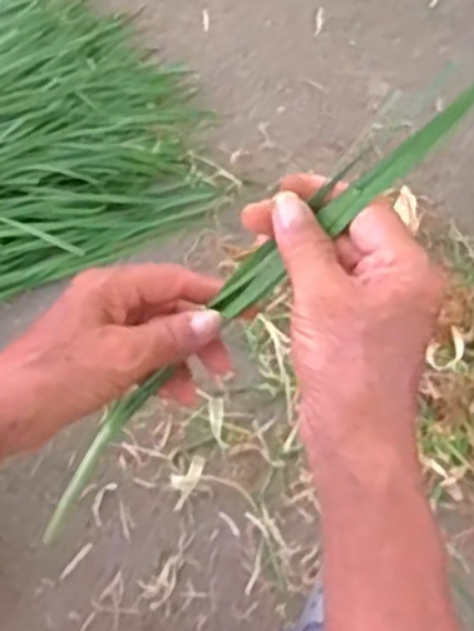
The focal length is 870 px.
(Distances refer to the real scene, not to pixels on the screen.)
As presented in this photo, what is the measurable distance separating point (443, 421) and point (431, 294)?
22.54 inches

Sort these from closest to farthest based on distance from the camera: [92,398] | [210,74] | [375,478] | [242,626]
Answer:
1. [375,478]
2. [92,398]
3. [242,626]
4. [210,74]

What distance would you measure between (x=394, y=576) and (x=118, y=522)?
0.583 metres

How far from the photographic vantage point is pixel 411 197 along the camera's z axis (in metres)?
1.023

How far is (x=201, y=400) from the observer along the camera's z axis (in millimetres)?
949

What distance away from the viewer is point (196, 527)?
0.920 metres

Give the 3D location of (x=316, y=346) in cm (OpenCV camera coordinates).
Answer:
(3.5, 1.3, 39.1)

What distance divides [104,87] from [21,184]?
161 millimetres

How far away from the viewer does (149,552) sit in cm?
91.2

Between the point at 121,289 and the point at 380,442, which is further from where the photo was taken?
the point at 121,289

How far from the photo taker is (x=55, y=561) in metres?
0.900

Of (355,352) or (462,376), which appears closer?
(355,352)

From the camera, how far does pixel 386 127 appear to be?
1.059 m

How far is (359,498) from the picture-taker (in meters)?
0.385

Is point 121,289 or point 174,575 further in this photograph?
point 174,575

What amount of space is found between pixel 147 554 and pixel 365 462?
579 millimetres

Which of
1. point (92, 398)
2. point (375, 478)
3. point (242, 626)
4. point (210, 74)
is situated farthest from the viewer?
point (210, 74)

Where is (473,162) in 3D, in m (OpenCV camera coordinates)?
(0.278, -0.183, 1.053)

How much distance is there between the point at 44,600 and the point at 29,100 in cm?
53.9

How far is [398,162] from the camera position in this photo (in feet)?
1.337

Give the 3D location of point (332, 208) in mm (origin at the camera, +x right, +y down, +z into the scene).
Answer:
(46, -53, 430)

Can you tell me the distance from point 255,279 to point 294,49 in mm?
693

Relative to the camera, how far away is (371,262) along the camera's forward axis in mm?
416
